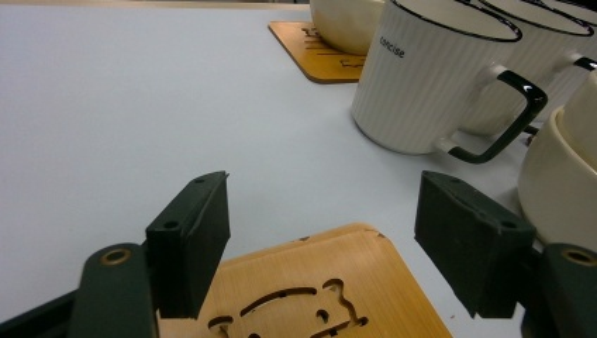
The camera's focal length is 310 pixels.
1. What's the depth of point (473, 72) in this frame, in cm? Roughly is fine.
Approximately 18 cm.
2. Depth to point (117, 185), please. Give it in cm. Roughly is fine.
Approximately 17 cm.
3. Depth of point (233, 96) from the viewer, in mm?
Approximately 255 mm.
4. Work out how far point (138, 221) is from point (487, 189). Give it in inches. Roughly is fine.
Approximately 9 in.
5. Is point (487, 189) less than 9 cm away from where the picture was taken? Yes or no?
No.
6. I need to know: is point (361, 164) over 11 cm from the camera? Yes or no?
Yes.
